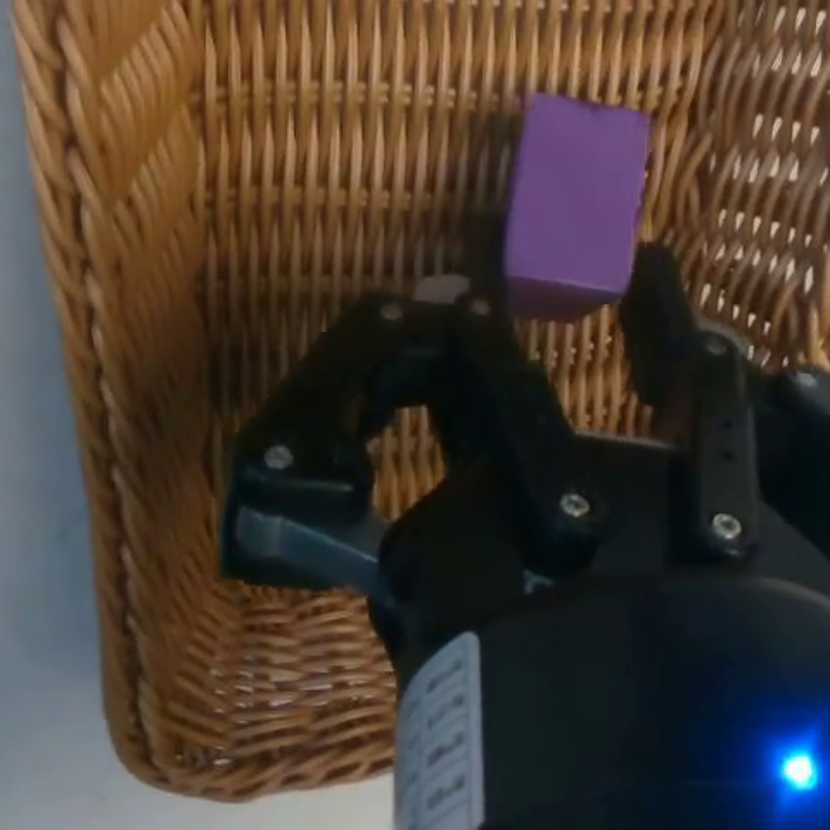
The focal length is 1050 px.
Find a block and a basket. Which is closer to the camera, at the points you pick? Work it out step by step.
Block: at (576, 185), depth ≈ 22.3 cm
Basket: at (249, 163), depth ≈ 26.4 cm
Comparison: 22.3 < 26.4
Closer to the camera: block
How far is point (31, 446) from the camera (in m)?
0.312
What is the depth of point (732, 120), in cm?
27.1
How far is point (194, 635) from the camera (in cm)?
31.7
